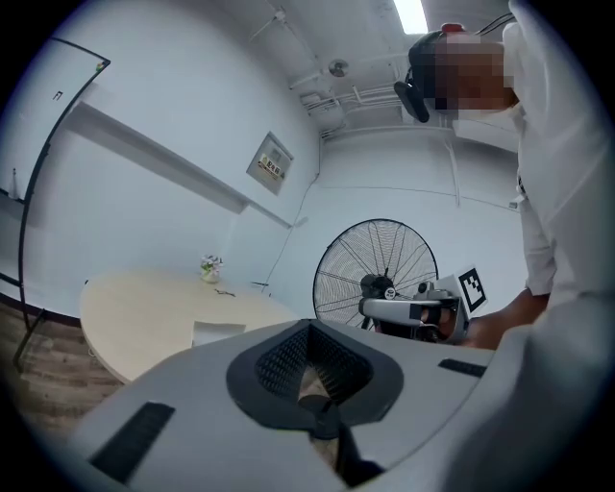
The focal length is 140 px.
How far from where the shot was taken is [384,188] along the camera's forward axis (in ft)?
4.955

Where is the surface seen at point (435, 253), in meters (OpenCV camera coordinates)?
(1.206, 0.084, 1.112)

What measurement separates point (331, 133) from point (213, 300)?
8.450 feet

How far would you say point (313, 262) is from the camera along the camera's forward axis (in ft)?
5.634

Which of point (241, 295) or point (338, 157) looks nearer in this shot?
point (241, 295)

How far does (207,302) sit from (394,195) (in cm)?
187.2

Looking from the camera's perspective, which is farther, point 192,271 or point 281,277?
point 281,277

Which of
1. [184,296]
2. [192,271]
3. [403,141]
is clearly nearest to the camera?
[184,296]

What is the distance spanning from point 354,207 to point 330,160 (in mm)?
927

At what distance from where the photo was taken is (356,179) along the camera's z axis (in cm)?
171.6

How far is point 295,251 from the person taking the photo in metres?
1.883

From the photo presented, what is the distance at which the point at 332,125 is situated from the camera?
1.846 m

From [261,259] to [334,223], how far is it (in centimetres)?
98.7

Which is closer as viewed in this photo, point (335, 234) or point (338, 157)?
point (335, 234)

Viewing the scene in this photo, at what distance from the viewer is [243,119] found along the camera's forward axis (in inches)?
41.69

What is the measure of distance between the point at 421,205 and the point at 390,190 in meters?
0.378

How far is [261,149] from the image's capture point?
1346 mm

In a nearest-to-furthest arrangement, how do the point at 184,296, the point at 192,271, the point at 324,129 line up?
the point at 184,296, the point at 192,271, the point at 324,129

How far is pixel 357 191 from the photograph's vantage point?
65.79 inches

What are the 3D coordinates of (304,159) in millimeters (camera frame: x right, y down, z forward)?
(-58, -1174, 1847)

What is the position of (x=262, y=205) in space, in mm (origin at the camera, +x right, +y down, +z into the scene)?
(-485, -419, 1480)

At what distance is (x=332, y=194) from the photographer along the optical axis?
183.4 cm

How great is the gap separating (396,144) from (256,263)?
2398mm
